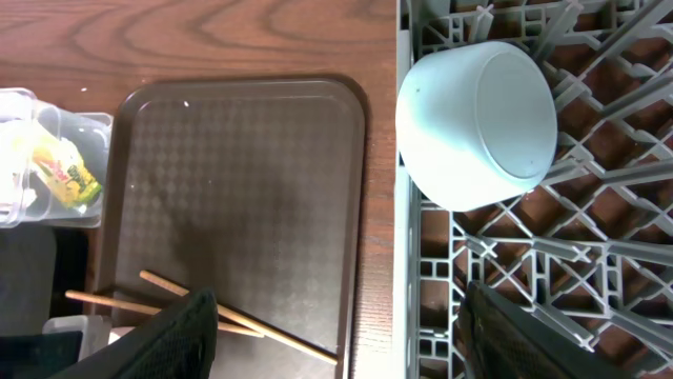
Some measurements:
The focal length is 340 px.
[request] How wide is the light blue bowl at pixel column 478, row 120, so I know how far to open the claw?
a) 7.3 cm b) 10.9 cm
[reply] b)
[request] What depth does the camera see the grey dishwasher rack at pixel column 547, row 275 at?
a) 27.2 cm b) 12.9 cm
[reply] a)
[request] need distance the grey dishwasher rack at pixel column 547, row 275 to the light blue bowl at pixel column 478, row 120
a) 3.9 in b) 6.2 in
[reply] b)
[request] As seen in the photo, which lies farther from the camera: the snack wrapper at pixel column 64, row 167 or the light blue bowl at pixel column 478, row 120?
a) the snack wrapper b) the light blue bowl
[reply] a)
